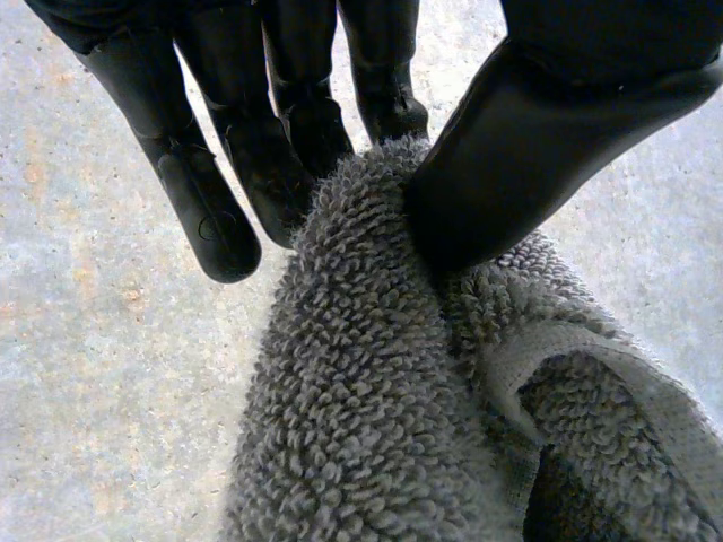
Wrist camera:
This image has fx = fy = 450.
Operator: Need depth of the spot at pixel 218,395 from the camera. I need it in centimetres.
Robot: 62.7 centimetres
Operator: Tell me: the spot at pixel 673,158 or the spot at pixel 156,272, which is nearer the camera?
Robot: The spot at pixel 156,272
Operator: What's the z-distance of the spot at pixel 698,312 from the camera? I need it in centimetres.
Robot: 97.8 centimetres
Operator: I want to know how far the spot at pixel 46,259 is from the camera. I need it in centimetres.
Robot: 58.0 centimetres
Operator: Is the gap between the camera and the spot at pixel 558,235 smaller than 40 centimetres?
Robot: Nope
